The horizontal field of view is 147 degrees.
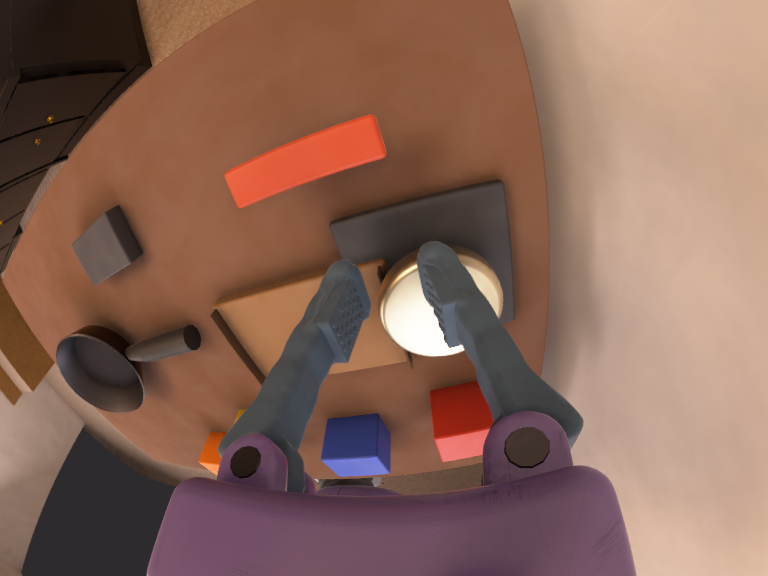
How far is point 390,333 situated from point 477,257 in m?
0.060

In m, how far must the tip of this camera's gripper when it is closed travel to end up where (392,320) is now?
0.026

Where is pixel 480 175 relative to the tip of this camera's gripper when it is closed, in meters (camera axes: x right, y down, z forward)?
(0.049, -0.058, 0.015)

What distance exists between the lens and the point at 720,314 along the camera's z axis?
0.236ft

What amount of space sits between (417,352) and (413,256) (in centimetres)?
5.7

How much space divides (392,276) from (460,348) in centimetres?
5.9

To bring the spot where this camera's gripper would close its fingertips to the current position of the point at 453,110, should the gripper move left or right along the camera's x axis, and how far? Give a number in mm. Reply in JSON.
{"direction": "right", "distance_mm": 32}

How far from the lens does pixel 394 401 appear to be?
0.259 m

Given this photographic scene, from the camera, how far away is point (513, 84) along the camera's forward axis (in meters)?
0.121

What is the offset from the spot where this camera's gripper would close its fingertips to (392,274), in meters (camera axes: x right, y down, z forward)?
(0.000, -0.003, 0.007)

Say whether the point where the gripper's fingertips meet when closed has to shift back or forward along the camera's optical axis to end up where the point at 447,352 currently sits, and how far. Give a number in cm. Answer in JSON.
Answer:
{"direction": "forward", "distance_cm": 2.8}

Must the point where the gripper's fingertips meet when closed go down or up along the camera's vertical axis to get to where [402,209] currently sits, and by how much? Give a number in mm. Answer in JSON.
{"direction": "up", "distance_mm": 38}

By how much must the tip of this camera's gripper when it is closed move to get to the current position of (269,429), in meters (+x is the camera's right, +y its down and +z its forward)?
(-0.035, 0.042, -0.064)

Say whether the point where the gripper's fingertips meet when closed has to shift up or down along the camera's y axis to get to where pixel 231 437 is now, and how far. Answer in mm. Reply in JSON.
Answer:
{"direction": "down", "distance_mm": 46}

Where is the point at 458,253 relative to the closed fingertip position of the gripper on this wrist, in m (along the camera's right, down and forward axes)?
(0.030, -0.012, -0.002)

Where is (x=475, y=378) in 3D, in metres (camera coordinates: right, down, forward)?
(0.079, 0.078, 0.241)

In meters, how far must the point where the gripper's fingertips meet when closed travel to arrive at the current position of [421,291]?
0.016

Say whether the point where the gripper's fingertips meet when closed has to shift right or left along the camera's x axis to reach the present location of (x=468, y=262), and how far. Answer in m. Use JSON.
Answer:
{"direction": "right", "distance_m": 0.035}

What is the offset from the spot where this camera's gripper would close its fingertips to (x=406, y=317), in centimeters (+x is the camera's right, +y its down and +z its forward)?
(0.7, 1.9, 1.5)

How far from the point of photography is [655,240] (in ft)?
0.380
